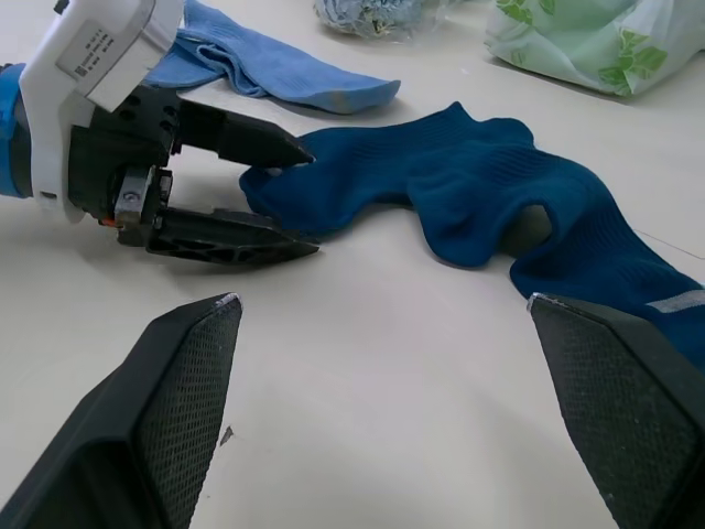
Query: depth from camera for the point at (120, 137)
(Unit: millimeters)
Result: 169 mm
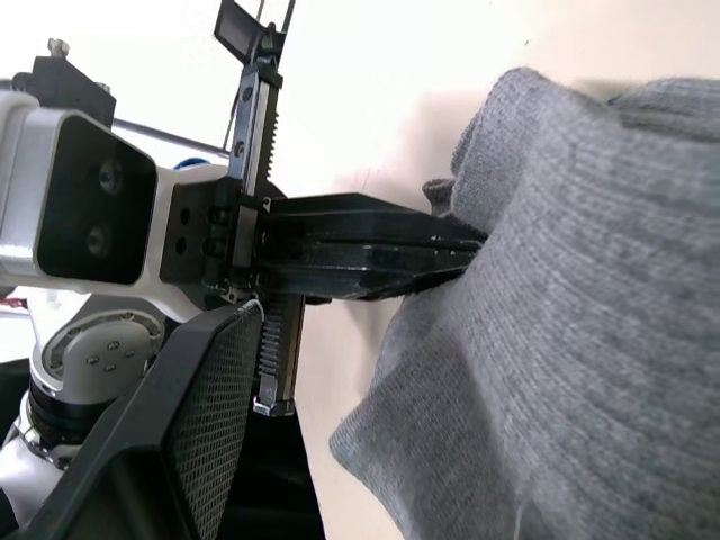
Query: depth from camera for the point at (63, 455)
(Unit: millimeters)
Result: 248 mm
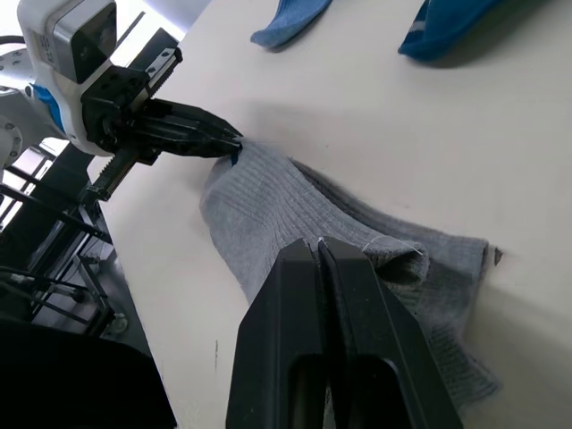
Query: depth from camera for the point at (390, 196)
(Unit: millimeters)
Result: 174 mm
